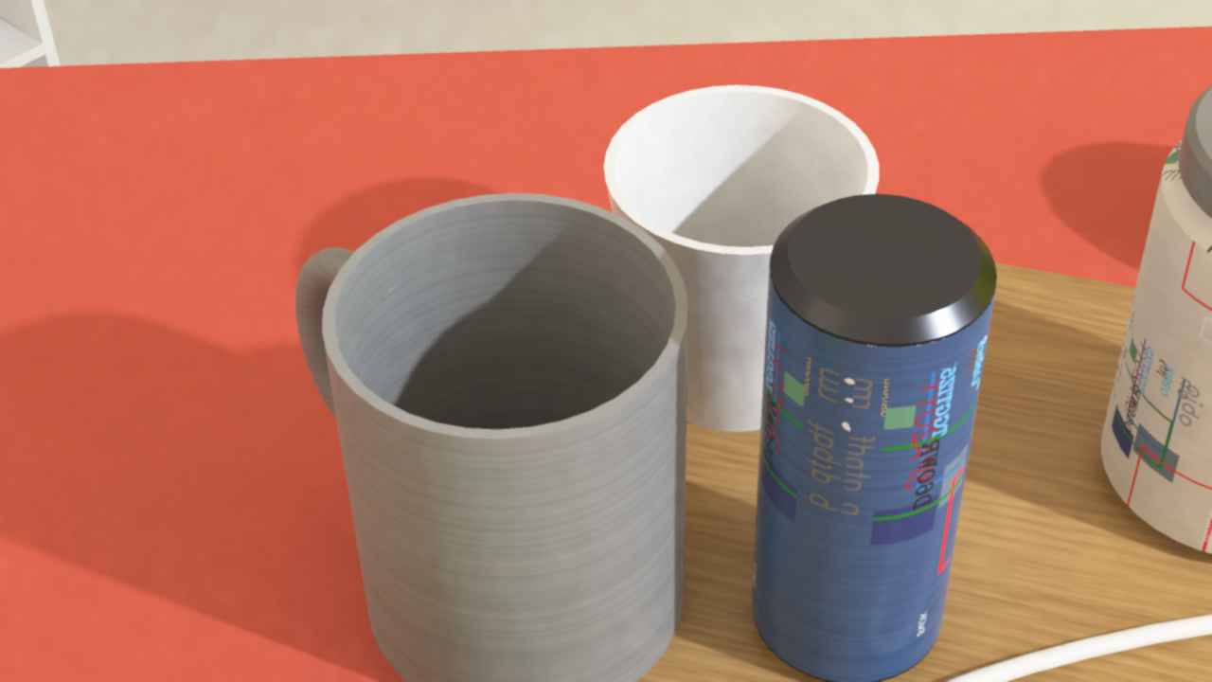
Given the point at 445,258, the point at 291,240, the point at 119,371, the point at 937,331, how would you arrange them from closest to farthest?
1. the point at 937,331
2. the point at 445,258
3. the point at 119,371
4. the point at 291,240

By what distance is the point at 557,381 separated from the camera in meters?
0.542

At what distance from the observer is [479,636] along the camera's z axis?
1.594ft

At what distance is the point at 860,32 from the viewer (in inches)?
88.15

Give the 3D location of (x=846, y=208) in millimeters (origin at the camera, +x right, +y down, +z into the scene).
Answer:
(58, -32, 454)

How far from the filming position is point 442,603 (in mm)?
482

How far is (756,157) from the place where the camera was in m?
0.590

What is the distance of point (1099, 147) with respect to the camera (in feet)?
2.261

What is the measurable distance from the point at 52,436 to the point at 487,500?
0.203 meters

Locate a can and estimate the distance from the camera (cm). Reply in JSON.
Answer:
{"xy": [865, 431], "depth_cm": 44.5}

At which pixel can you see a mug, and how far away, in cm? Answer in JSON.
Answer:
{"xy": [513, 507], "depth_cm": 45.1}

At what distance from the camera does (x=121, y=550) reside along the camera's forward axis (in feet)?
1.826

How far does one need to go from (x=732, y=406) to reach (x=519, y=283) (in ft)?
0.304

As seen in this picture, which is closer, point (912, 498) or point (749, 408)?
point (912, 498)

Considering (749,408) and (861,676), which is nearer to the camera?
(861,676)

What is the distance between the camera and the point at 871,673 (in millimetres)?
508

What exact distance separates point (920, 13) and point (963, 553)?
5.893ft

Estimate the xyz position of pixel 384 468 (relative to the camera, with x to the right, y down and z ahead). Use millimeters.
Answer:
(-53, 31, 457)

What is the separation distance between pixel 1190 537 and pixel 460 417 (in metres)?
0.212
